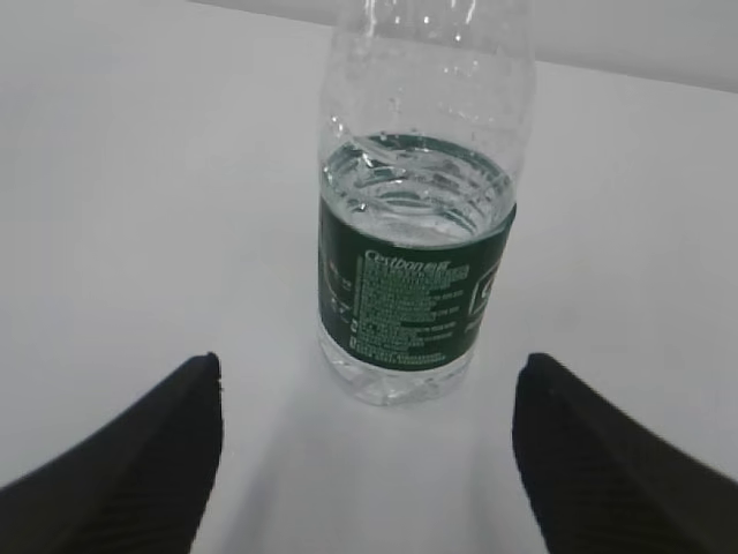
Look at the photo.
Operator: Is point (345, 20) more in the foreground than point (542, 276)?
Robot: No.
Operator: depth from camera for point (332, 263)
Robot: 17.2 cm.
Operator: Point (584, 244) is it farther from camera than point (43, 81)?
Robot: No.
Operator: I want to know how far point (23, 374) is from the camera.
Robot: 20.9 cm.
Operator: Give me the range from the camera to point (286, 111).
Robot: 36.1 cm.
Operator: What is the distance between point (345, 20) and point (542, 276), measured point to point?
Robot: 31.5 cm.
